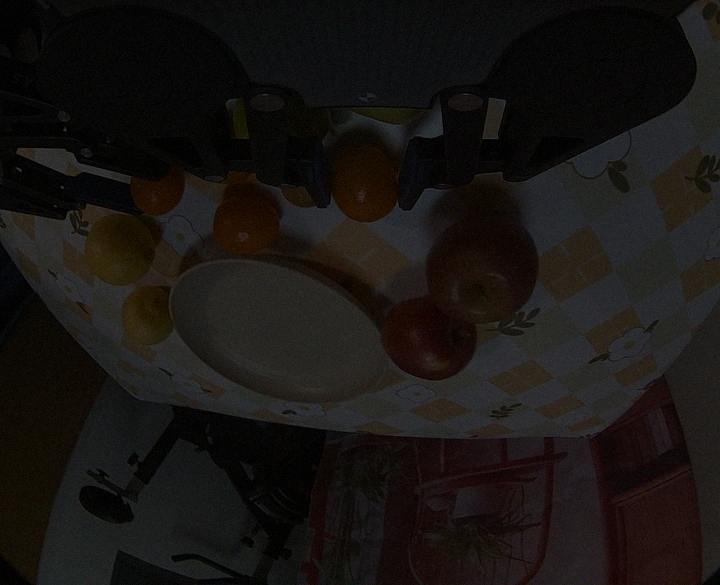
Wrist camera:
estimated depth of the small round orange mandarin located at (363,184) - 152 mm
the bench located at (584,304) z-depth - 238 mm
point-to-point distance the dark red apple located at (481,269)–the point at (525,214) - 63 mm
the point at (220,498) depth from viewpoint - 1176 mm
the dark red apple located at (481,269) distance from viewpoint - 165 mm
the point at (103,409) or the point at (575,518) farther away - the point at (103,409)
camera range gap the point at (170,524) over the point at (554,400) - 607 mm
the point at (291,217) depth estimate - 219 mm
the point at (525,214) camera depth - 195 mm
